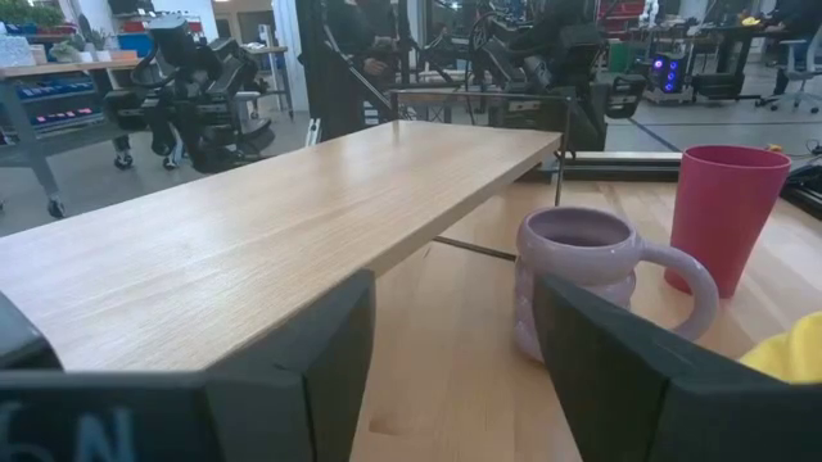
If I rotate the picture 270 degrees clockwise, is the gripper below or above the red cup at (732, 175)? below
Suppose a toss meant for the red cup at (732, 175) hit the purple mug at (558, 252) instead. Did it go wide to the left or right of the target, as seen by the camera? left
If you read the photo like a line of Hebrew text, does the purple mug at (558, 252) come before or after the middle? before
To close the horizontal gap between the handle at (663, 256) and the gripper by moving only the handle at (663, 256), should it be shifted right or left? left
